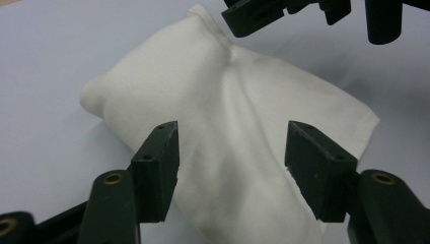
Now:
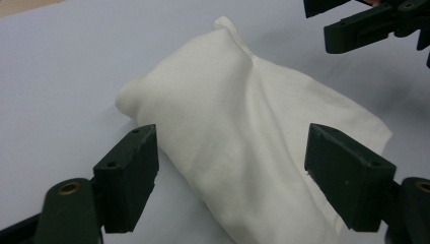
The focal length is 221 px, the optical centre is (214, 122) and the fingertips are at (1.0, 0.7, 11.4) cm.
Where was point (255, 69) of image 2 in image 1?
[232, 58]
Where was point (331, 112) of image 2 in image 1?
[314, 100]
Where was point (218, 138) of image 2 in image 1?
[188, 135]
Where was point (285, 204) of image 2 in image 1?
[264, 202]
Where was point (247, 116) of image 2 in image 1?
[224, 108]
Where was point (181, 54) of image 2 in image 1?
[148, 45]
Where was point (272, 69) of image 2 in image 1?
[250, 57]
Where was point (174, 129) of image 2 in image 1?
[141, 127]
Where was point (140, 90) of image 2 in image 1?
[103, 87]
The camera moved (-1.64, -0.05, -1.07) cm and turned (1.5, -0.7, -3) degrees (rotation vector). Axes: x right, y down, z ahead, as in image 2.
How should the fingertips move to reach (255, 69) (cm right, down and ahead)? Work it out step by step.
In image 1: (232, 58)
Lens distortion: small
Without the rotation = (232, 58) rotated by (-1.5, 0.7, 3) degrees = (238, 65)
Disparity in x = 238 - 255 = -17 px
Pixels from centre = 238 - 214 = 24 px
Depth = (focal length · move right - pixels from centre · move ahead) / disparity = (221 · (-1.64) - 24 · (-1.07)) / (-17) = (-362.44 - (-25.68)) / (-17) = -336.76 / (-17) = 19.8 cm
Right of the camera = (x - centre x) · depth / focal length = (255 - 214) · 19.8 / 221 = 3.7 cm
Down from the camera = (y - centre y) · depth / focal length = (69 - 122) · 19.8 / 221 = -4.7 cm
From the fingertips = (right, down, depth) - fingertips = (3.7, -4.7, 19.8) - (1.0, 0.7, 11.4) = (2.7, -5.4, 8.4) cm
If I closed now, would that point be between the fingertips? no
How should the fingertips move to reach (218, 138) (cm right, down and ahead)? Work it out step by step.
In image 1: (188, 135)
Lens distortion: small
Without the rotation = (188, 135) rotated by (-1.5, 0.7, 3) degrees = (190, 139)
Disparity in x = 190 - 218 = -28 px
Pixels from centre = 190 - 214 = -24 px
Depth = (focal length · move right - pixels from centre · move ahead) / disparity = (221 · (-1.64) - (-24) · (-1.07)) / (-28) = (-362.44 - 25.68) / (-28) = -388.12 / (-28) = 13.9 cm
Right of the camera = (x - centre x) · depth / focal length = (218 - 214) · 13.9 / 221 = 0.3 cm
Down from the camera = (y - centre y) · depth / focal length = (138 - 122) · 13.9 / 221 = 1.0 cm
From the fingertips = (right, down, depth) - fingertips = (0.3, 1.0, 13.9) - (1.0, 0.7, 11.4) = (-0.7, 0.3, 2.5) cm
If I closed now, would that point be between the fingertips? no
